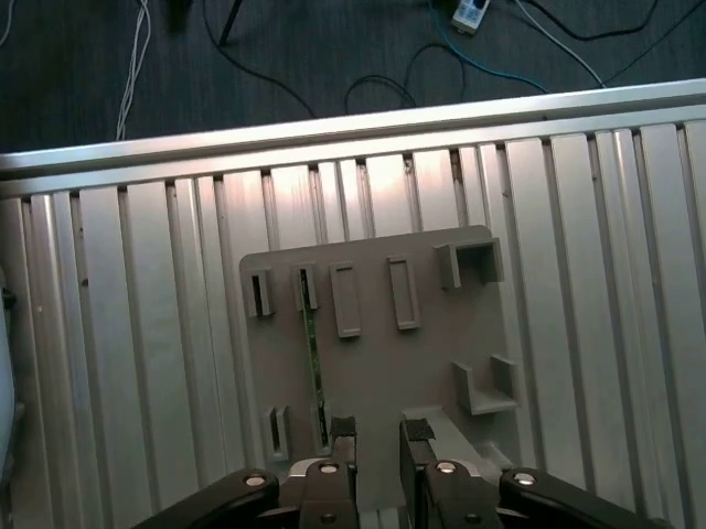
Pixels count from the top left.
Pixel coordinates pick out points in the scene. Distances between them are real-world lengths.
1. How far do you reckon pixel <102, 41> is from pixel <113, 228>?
The distance is about 1169 millimetres.
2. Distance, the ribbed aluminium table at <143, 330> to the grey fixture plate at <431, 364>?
I'd say 237 millimetres.
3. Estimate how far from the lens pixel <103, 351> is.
Pixel <103, 351> sits about 355 millimetres away.
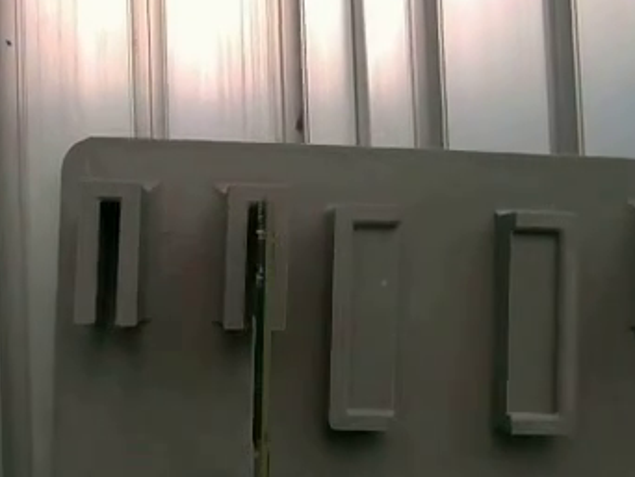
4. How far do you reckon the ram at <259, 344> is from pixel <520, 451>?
The distance is about 93 millimetres.
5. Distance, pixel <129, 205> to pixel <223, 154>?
I'd say 35 millimetres.
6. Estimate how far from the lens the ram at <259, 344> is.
The ram at <259, 344> sits about 158 millimetres away.
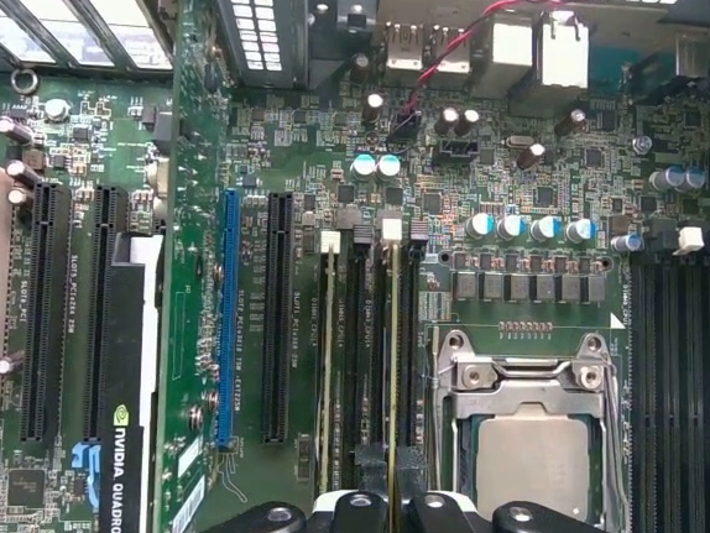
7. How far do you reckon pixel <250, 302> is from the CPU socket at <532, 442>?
The distance is about 117 millimetres.
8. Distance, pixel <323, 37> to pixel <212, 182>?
I'd say 74 millimetres.
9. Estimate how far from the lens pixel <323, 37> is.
Pixel <323, 37> sits about 181 millimetres away.
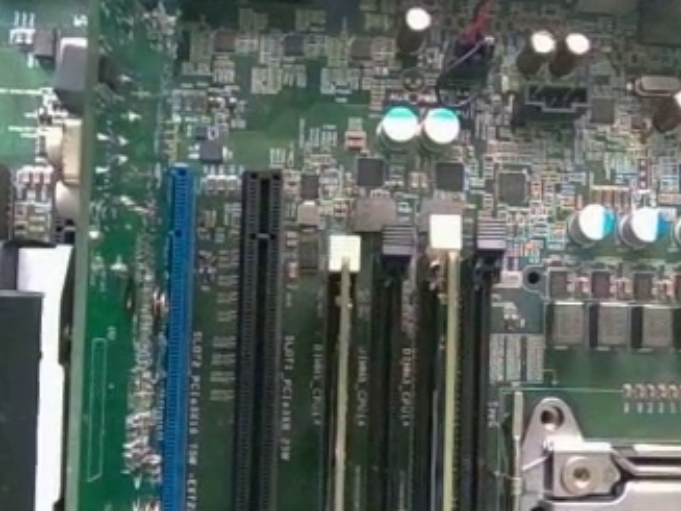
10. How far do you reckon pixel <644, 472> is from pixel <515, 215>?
The distance is about 66 millimetres.
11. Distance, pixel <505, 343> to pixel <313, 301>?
I'd say 45 millimetres.
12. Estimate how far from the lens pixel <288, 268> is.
Pixel <288, 268> sits about 190 millimetres away.
